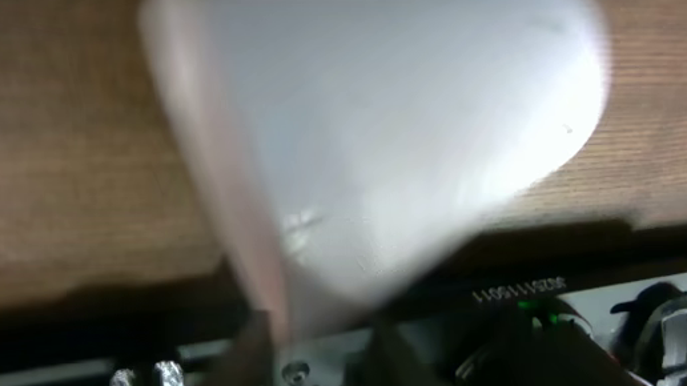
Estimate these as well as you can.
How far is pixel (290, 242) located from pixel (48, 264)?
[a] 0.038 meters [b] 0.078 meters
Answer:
b
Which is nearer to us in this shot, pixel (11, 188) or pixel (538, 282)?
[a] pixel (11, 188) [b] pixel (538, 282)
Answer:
a
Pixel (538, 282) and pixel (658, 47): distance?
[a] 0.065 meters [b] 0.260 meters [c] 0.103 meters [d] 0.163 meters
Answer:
c
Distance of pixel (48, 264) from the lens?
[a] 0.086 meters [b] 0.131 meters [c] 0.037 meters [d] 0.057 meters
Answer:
b
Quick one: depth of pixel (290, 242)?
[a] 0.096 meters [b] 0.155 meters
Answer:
b
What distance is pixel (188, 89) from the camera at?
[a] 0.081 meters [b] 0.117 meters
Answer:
b
